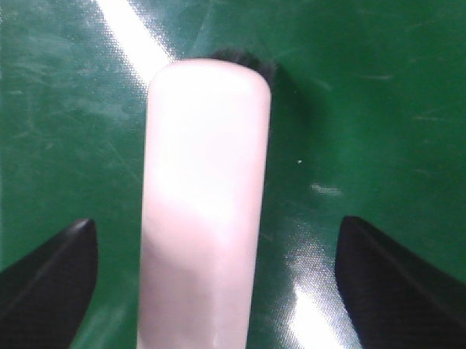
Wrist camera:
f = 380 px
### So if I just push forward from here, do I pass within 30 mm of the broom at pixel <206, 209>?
yes

